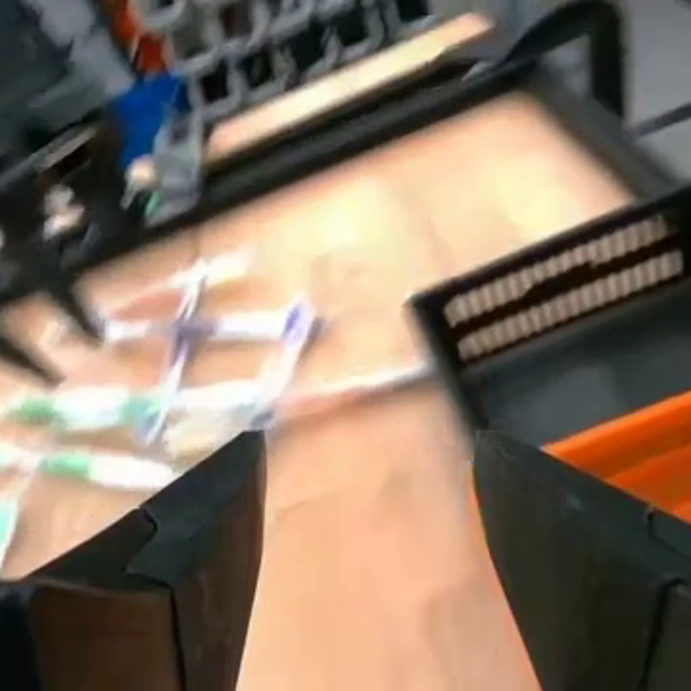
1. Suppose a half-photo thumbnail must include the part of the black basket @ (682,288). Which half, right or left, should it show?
right
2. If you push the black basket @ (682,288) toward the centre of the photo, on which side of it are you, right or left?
right
